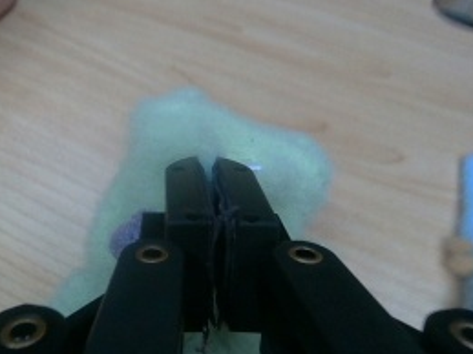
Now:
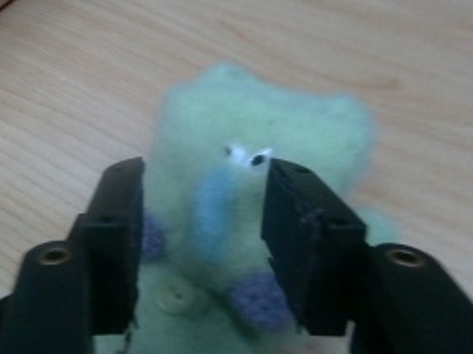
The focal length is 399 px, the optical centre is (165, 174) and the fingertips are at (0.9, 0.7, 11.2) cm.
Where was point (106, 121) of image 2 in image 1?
[69, 166]
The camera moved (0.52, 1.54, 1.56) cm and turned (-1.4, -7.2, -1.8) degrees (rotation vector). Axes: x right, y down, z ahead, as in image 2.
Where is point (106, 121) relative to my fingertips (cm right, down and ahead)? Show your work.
Same point in image 1: (69, 166)
Lens distortion: small
With the camera's turn undone = (69, 166) rotated by (1.4, 7.2, 1.8) degrees = (121, 154)
Parallax in y = 154 - 121 = 33 px
Pixels from centre = 154 - 174 = -20 px
Depth = (focal length × move down - pixels from centre × move ahead) / parallax = (399 × 1.54 - (-20) × 1.56) / 33 = (614.46 - (-31.2)) / 33 = 645.66 / 33 = 19.6 cm
Right of the camera = (x - centre x) × depth / focal length = (106 - 165) × 19.6 / 399 = -2.9 cm
Down from the camera = (y - centre y) × depth / focal length = (121 - 174) × 19.6 / 399 = -2.6 cm
Offset = (right, down, depth) - fingertips = (-2.9, -2.6, 19.6) - (0.9, 0.7, 11.2) = (-3.8, -3.3, 8.4) cm
Would the fingertips close on that exact spot? no
